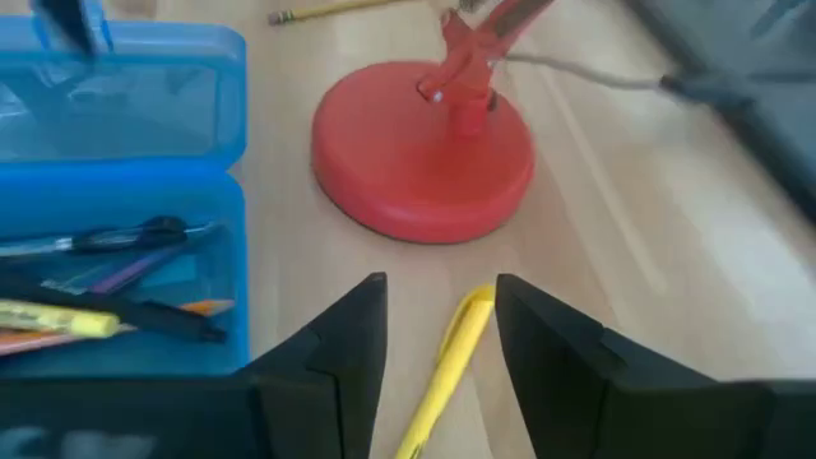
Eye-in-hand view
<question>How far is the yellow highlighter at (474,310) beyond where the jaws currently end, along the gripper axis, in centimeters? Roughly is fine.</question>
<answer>9</answer>
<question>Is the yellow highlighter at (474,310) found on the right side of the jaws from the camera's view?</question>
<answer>yes</answer>
